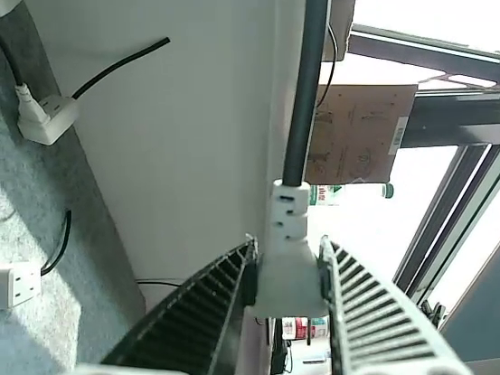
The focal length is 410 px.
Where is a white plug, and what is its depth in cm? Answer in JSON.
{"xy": [19, 276], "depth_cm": 30.7}
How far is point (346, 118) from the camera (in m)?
0.581
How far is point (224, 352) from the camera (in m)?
0.091
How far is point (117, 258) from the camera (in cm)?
63.5
